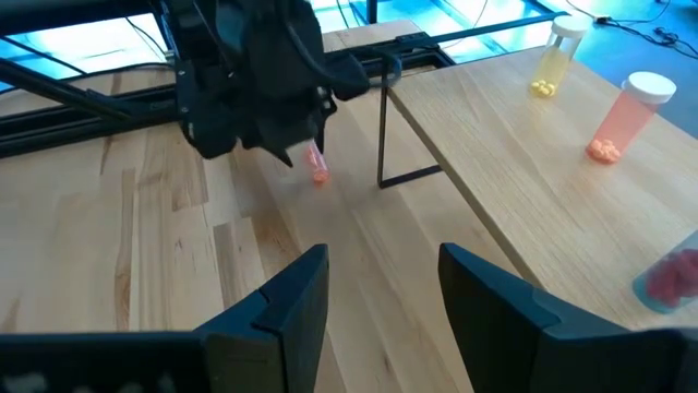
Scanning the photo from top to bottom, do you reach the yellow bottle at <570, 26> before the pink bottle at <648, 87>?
yes
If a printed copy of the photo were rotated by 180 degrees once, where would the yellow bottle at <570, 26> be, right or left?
left
